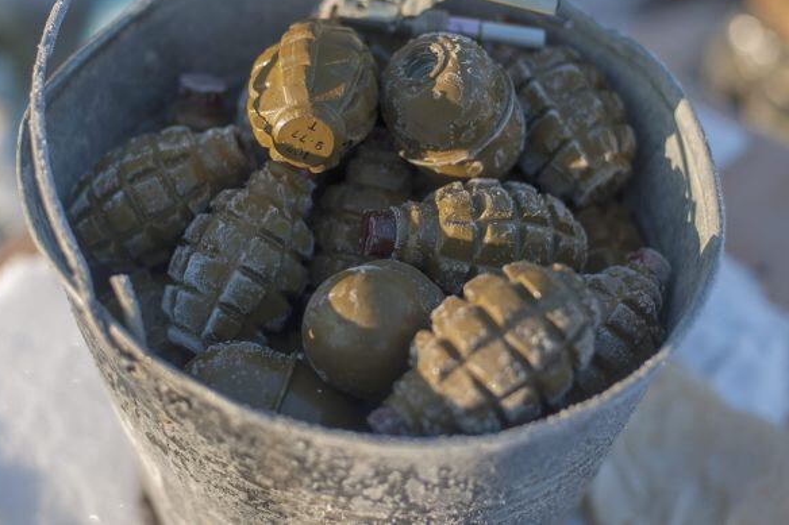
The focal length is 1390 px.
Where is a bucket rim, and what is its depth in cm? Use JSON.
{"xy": [331, 433], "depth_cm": 45.9}
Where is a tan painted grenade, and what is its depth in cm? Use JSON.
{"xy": [495, 355], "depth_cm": 49.3}
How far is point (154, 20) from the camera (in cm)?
63.7
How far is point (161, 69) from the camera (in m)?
0.660
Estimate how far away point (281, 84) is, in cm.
56.4
